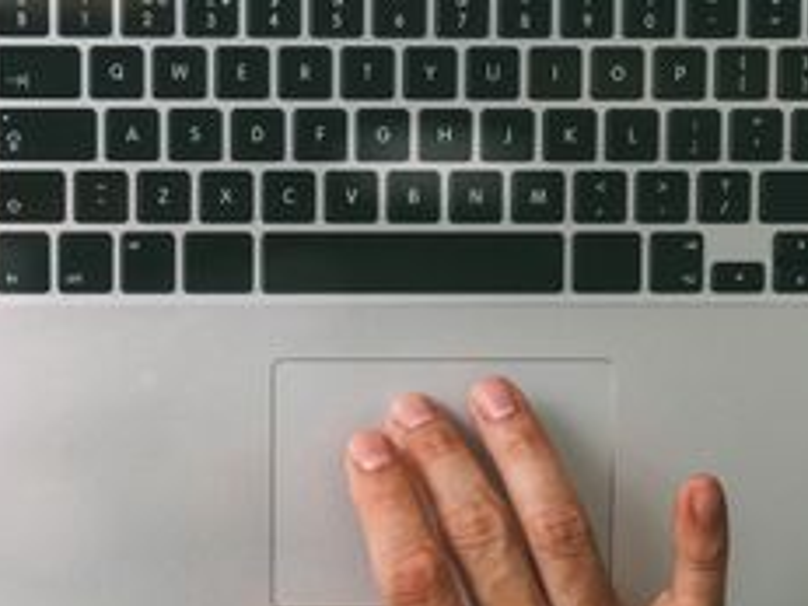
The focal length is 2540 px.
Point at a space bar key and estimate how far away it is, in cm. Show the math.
Position in the image: (414, 264)
Edge pixels: (264, 264), (564, 264)
Size in pixels = 564 − 264 = 300 px
Real size ≈ 9.3 cm
Distance from the camera = focal length × real size / size in pixels = 2540 × 9.3 / 300 = 78.7 cm
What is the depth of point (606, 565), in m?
0.80
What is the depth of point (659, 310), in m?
0.79
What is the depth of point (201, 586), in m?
0.79
